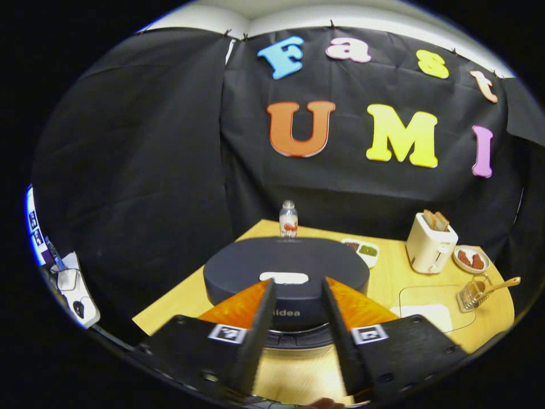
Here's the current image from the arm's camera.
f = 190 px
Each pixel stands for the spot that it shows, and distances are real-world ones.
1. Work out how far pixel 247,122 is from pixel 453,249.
41.9 inches
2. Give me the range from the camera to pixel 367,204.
29.9 inches
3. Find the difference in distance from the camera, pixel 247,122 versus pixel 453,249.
19.4 inches
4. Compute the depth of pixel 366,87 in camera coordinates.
23.2 inches
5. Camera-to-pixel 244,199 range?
40.1 inches
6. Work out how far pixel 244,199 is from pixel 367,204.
25.7 inches
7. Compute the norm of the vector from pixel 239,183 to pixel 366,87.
34.3 inches
